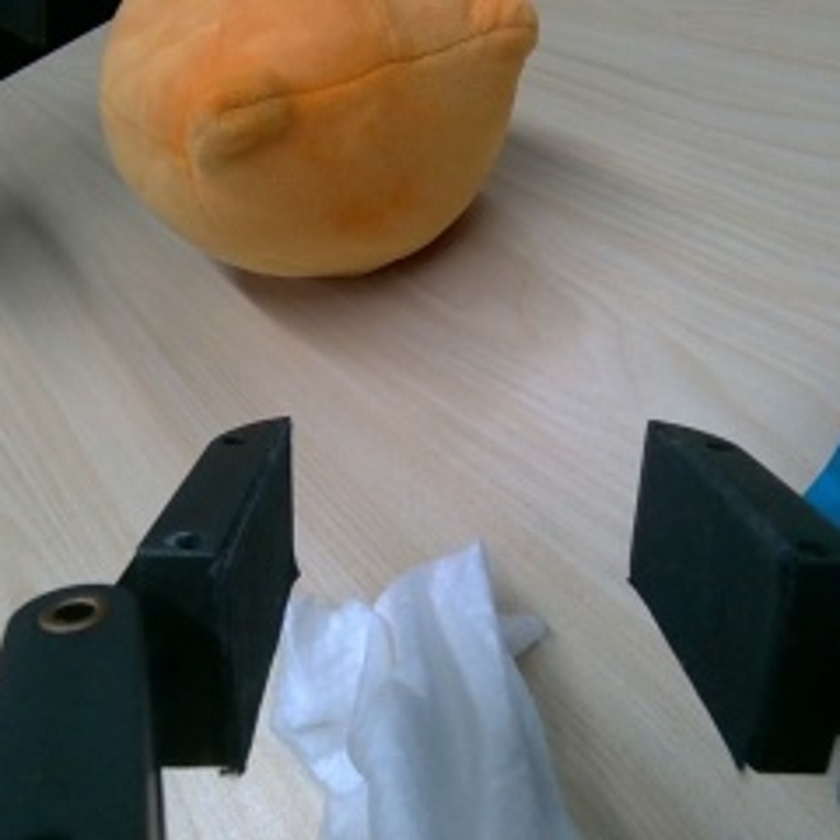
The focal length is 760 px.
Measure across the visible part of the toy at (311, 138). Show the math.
True span ≈ 12.2 cm
Opposite edges: (110, 138), (502, 138)
Apparent span = 502 - 110 = 392 px
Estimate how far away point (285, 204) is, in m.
0.218
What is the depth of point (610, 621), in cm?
16.9
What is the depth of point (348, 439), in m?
0.226
